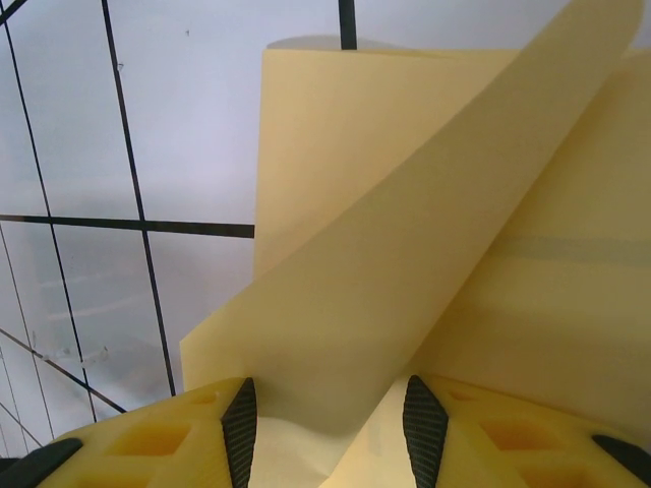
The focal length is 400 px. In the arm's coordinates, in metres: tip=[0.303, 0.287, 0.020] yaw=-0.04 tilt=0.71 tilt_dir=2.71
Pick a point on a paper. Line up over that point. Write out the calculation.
Paper: pixel (323, 330)
Spot straight below the gripper: (335, 395)
Offset right in the picture ≈ -0.003 m
Offset up in the picture ≈ 0.016 m
Picture right, in the arm's axes = (cos(yaw), sin(yaw)) = (cos(-0.04), sin(-0.04)) = (0.999, -0.040)
Picture up, in the arm's axes = (-sin(yaw), cos(yaw)) = (0.040, 0.999)
Move = offset right × picture right + offset up × picture up = -0.003 × (0.999, -0.040) + 0.016 × (0.040, 0.999) = (-0.002, 0.016) m
New position = tip + move = (0.303, 0.287) + (-0.002, 0.016) = (0.301, 0.303) m
Length of the move = √((-0.002)² + 0.016²) = 0.016 m
Lined up to begin with (within 0.02 m)? 0.016 < 0.02, so yes
